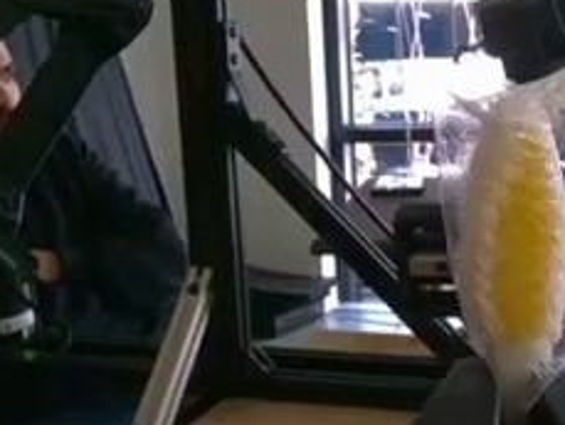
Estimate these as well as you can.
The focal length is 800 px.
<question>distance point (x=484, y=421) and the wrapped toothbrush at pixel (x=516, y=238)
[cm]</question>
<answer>2.6</answer>
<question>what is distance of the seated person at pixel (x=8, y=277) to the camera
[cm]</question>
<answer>75.3</answer>
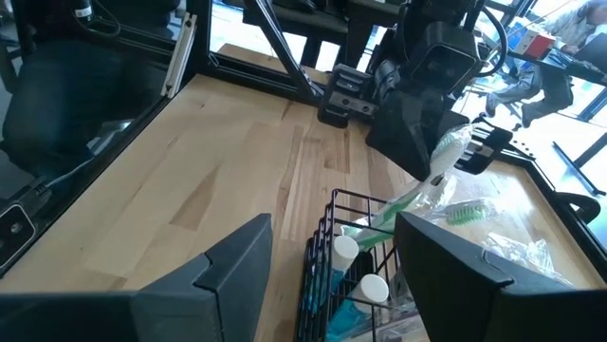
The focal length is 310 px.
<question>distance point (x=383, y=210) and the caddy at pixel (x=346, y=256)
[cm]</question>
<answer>6.1</answer>
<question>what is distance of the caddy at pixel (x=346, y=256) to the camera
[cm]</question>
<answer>24.6</answer>
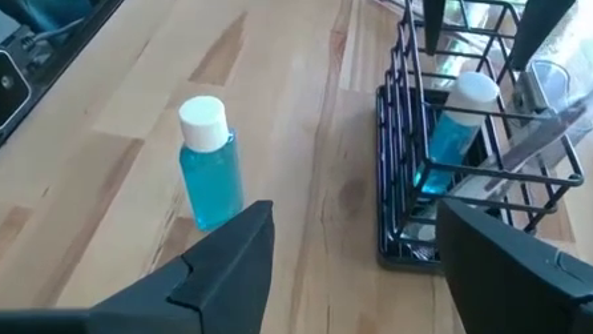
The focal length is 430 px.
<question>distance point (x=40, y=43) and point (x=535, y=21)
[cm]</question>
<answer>35.5</answer>
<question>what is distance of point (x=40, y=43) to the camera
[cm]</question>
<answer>34.8</answer>
